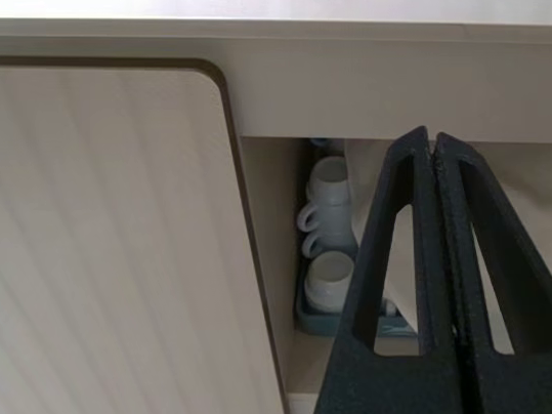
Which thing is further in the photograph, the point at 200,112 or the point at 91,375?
the point at 91,375

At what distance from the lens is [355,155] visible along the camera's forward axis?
775 millimetres

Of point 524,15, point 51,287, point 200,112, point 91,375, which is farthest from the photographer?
point 91,375

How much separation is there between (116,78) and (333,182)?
363 millimetres

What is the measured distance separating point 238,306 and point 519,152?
36.8cm

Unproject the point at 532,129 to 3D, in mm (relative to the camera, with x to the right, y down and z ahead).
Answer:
(192, -58, 475)

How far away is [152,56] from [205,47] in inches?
1.56

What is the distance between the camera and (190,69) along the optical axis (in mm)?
472

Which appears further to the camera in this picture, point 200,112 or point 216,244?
point 216,244

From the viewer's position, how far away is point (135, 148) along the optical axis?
53.0 cm

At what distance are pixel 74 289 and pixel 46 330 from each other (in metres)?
0.088

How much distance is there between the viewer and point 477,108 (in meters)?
0.468

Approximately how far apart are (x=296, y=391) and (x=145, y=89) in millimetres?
443

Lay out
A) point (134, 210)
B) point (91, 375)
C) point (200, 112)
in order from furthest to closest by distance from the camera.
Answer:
point (91, 375)
point (134, 210)
point (200, 112)

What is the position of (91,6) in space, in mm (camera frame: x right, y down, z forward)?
(-125, -139, 476)

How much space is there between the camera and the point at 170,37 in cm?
47.1

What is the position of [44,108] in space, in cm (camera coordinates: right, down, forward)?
(-16.7, -7.4, 51.6)

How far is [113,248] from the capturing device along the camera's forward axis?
0.620 m

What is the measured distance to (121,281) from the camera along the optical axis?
653mm

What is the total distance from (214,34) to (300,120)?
9.3 centimetres

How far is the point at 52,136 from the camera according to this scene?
1.754 ft

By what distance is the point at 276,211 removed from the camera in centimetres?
69.7

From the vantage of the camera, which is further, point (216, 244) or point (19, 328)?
point (19, 328)
